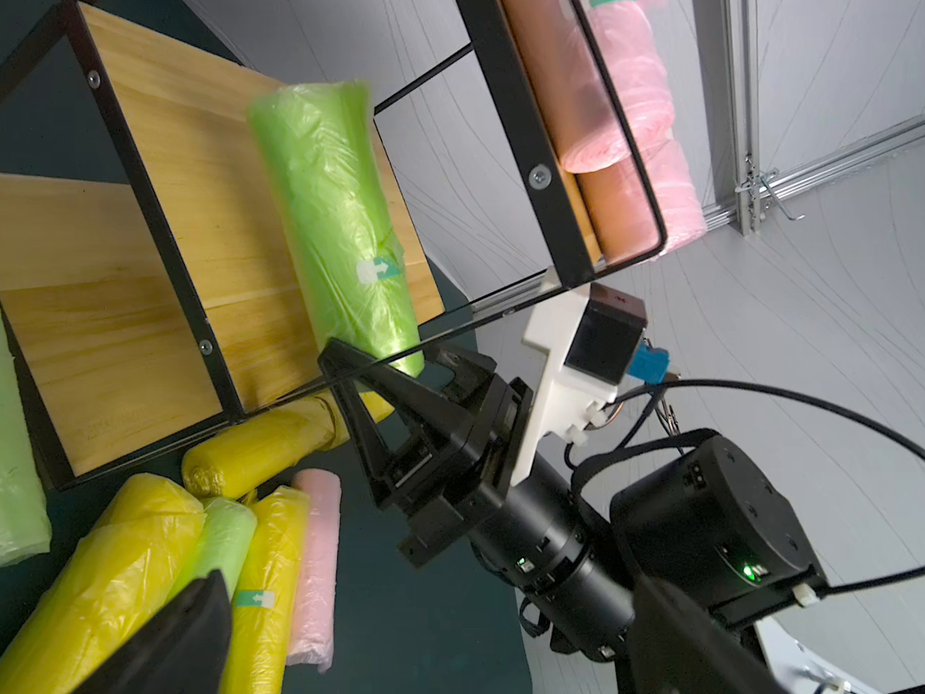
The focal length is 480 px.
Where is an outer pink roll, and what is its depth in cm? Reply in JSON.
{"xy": [319, 483], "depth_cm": 45.0}
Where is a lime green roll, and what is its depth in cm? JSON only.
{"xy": [309, 122], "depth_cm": 25.2}
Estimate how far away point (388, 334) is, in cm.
26.4
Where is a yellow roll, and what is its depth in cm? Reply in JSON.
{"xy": [266, 590], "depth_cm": 35.9}
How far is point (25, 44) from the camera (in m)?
0.232
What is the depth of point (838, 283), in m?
0.793
